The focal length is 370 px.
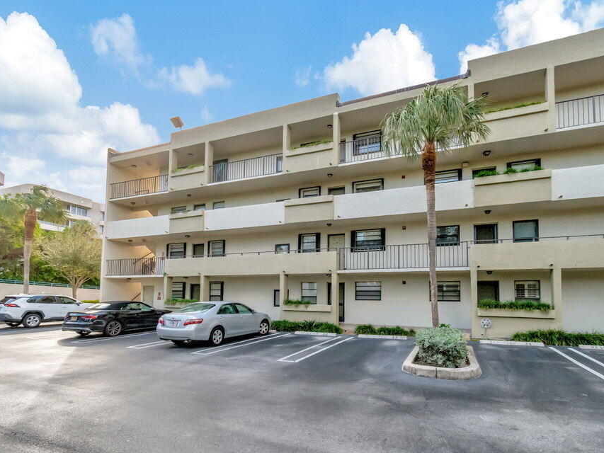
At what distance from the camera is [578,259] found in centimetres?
1323

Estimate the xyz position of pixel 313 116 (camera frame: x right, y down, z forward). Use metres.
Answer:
(0.57, -5.65, 18.94)

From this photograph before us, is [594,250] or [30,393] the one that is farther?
[594,250]

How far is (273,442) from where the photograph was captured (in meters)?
4.79

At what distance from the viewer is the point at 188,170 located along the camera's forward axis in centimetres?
2180

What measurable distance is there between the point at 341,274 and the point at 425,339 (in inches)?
348

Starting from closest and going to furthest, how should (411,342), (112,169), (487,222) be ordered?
(411,342) → (487,222) → (112,169)

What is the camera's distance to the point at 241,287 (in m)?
21.5

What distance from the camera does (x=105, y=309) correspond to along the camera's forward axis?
598 inches

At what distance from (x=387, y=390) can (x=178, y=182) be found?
18.5 m

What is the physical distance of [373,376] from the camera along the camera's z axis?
8.33 m

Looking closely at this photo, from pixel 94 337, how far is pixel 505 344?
15.5 m

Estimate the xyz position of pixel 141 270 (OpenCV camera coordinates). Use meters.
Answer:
(-10.89, 2.99, 24.92)

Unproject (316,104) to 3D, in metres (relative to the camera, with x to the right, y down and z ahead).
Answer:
(0.75, -6.26, 18.94)

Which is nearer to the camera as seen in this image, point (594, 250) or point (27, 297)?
point (594, 250)

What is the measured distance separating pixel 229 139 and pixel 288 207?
5.98 m

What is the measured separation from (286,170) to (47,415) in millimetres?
14781

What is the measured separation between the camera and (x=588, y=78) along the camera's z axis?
1507 centimetres

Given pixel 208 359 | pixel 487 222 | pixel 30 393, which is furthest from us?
pixel 487 222

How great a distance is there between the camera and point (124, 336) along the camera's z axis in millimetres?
14973

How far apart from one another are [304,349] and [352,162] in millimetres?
9236

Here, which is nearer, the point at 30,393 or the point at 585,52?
the point at 30,393

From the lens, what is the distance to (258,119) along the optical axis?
20451 mm
